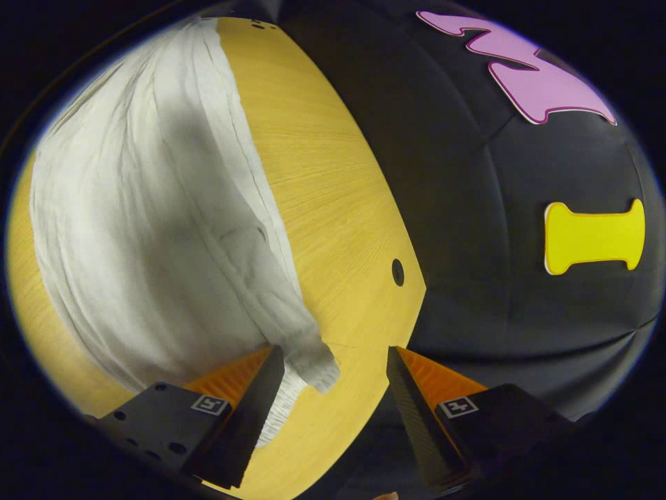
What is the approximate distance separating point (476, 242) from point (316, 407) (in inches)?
17.21

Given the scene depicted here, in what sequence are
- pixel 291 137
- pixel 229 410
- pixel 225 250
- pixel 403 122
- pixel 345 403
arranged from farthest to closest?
pixel 403 122
pixel 291 137
pixel 345 403
pixel 225 250
pixel 229 410

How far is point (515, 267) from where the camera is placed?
0.358 m

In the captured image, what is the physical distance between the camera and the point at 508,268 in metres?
0.370

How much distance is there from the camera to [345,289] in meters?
0.269

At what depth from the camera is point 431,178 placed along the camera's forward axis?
38.8cm

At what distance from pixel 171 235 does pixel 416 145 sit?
0.424 meters

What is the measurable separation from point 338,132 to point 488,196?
31.0 cm

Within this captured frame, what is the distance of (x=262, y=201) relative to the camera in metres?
0.190

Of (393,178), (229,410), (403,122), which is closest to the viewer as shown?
(229,410)

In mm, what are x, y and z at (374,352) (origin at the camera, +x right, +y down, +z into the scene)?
(60, 168, 287)

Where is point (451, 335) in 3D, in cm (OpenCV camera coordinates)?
(31.2, 25.3, 48.8)

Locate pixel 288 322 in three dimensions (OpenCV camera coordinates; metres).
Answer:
(-0.037, 0.068, 0.173)

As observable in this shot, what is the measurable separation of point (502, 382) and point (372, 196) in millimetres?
605

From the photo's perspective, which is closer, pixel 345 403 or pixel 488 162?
pixel 345 403

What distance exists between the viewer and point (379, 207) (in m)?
0.400

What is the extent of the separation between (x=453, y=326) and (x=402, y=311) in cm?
23.8

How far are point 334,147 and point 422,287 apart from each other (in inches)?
16.07

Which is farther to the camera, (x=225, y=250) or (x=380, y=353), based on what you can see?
(x=380, y=353)

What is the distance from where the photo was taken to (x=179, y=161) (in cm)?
12.9

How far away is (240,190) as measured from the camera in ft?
0.562

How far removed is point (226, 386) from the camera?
0.277 ft

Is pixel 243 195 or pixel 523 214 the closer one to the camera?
pixel 243 195
